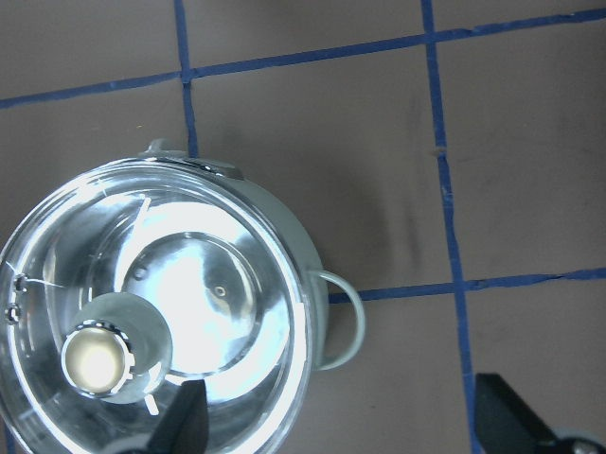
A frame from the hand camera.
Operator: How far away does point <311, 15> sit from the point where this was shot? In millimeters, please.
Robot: Roughly 425 millimeters.
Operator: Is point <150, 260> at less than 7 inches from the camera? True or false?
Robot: false
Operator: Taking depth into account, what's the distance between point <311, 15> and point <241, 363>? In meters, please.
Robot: 0.335 meters
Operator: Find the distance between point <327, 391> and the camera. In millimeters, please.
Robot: About 429 millimeters.
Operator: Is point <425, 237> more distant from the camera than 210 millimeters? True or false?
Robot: true
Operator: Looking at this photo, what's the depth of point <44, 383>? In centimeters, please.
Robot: Looks like 33.6 centimeters.
